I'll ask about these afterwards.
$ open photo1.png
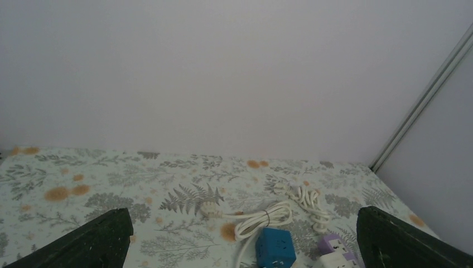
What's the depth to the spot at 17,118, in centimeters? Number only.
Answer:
52.6
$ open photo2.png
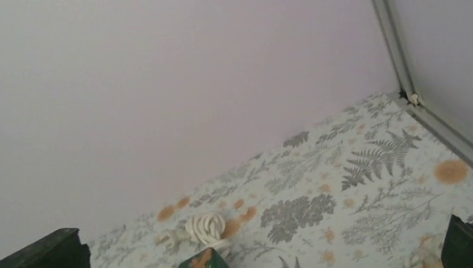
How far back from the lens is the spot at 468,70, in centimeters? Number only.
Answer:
51.2
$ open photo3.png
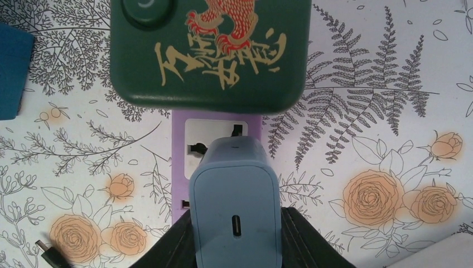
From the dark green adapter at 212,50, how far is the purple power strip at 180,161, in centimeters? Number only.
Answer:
8.2
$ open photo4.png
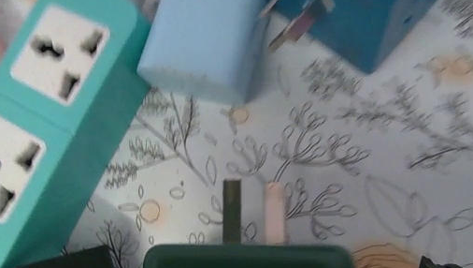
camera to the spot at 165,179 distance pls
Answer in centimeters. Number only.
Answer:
16.9
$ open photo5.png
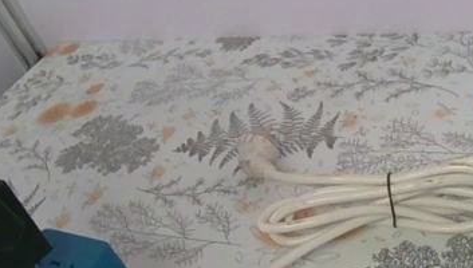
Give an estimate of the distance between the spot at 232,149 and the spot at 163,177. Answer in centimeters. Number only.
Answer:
6.6
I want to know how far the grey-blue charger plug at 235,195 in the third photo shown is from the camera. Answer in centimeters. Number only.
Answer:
7.3
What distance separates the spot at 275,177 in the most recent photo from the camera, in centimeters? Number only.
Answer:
43.4
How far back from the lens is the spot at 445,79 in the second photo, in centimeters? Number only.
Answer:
58.7
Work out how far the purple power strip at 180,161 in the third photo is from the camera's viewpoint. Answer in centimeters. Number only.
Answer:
13.2
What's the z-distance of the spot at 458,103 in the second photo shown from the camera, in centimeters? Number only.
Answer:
58.7
